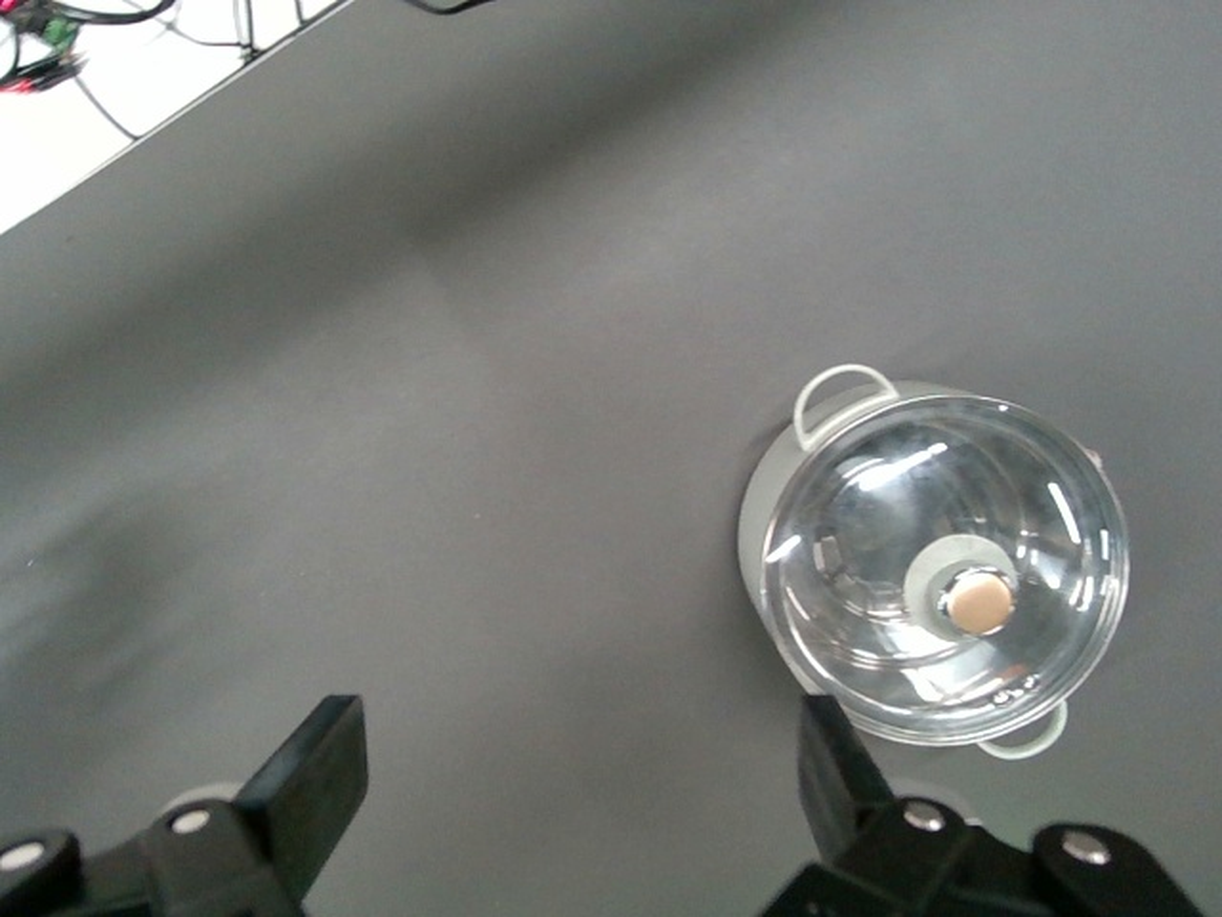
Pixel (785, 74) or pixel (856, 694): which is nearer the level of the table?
Pixel (785, 74).
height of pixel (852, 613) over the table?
0.04 meters.
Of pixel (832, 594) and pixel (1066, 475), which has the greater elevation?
Pixel (1066, 475).
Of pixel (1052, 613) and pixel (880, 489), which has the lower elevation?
Pixel (880, 489).
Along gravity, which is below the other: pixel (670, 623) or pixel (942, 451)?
Pixel (670, 623).
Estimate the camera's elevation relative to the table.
0.61 meters.
